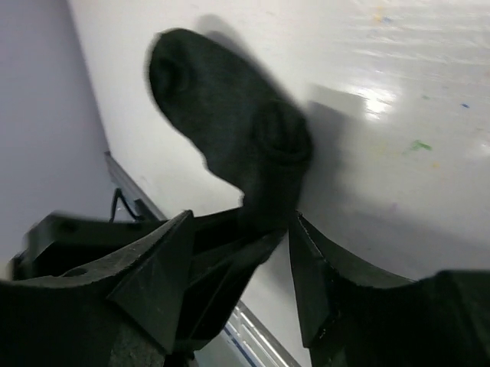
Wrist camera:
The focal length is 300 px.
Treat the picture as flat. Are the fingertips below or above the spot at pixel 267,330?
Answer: above
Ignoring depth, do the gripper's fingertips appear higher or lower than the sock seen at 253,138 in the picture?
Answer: lower
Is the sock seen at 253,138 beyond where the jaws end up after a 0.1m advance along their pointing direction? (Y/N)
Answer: N
